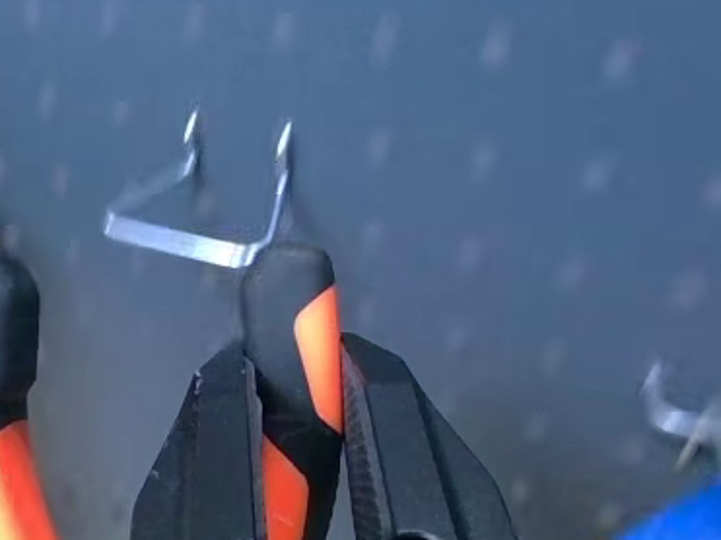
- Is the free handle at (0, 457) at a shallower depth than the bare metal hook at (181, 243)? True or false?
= True
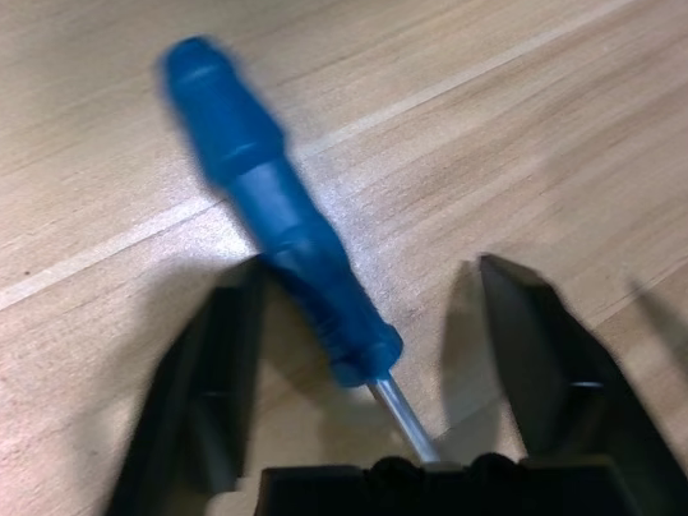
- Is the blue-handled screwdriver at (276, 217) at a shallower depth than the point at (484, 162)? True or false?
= True
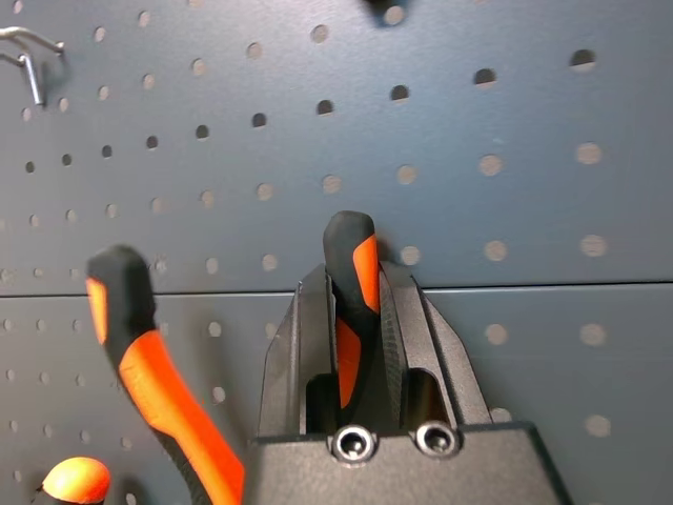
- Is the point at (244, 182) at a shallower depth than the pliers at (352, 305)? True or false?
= False
